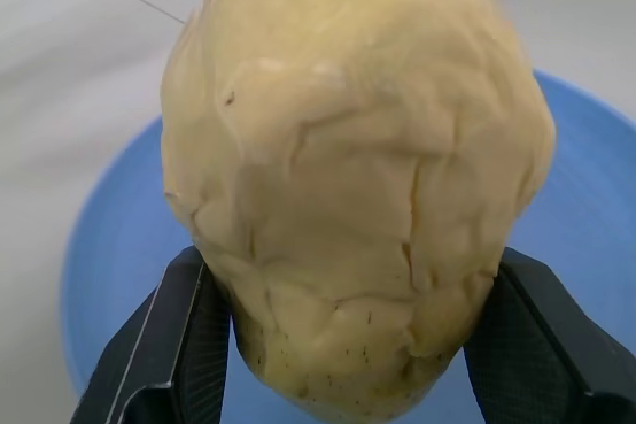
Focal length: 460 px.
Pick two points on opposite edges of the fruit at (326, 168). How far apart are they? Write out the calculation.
Physical size: about 5.7 cm
Edge pixels: (162, 86), (501, 256)
Apparent size = sqrt((501 - 162)^2 + (256 - 86)^2) = 379 px
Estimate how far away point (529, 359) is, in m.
0.066
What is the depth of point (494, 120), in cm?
5.9
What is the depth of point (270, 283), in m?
0.066
